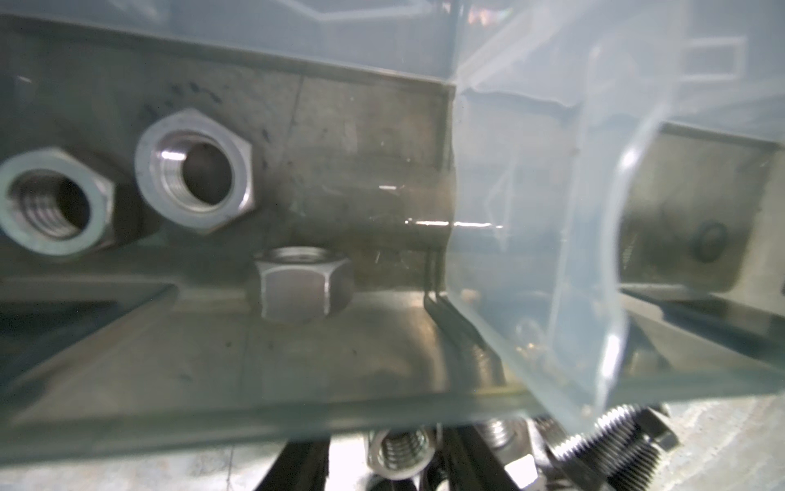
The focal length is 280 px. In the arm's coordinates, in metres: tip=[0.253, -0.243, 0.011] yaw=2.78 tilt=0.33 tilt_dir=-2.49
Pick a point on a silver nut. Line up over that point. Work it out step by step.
Silver nut: pixel (401, 452)
Where the gripper would land: (381, 401)
Error right in the picture ≈ 0.006 m
Error up in the picture ≈ -0.015 m
Picture right, in the arm's axes = (cos(yaw), sin(yaw)) = (cos(2.78), sin(2.78)) = (-0.935, 0.354)
Picture up, in the arm's axes = (-sin(yaw), cos(yaw)) = (-0.354, -0.935)
Move = error right · picture right + error up · picture up = 0.006 · (-0.935, 0.354) + (-0.015) · (-0.354, -0.935) = (0.000, 0.016) m
New position = tip + move = (0.253, -0.243) + (0.000, 0.016) = (0.253, -0.227) m
Length of the move = √(0.000² + 0.016²) = 0.016 m
Lined up to begin with (within 0.02 m)? 0.016 < 0.02, so yes
